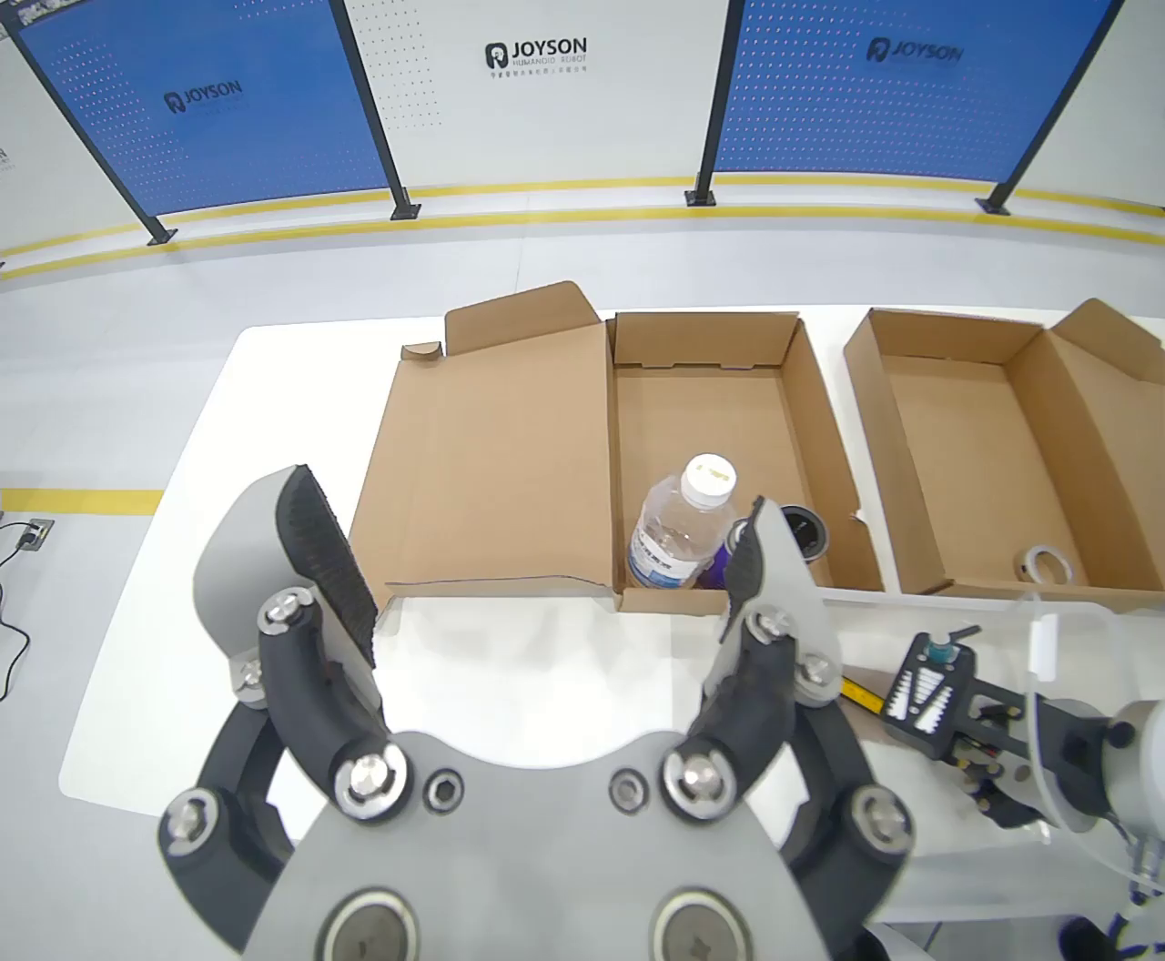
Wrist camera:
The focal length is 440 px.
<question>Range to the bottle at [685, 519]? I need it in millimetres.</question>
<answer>Around 287 millimetres.</answer>
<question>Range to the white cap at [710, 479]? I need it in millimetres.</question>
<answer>Around 263 millimetres.</answer>
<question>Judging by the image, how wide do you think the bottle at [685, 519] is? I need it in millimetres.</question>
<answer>Around 60 millimetres.</answer>
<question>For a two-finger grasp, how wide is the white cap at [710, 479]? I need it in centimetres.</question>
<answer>Around 3.0 centimetres.</answer>
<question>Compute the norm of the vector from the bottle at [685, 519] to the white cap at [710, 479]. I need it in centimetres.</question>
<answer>Around 3.7 centimetres.</answer>
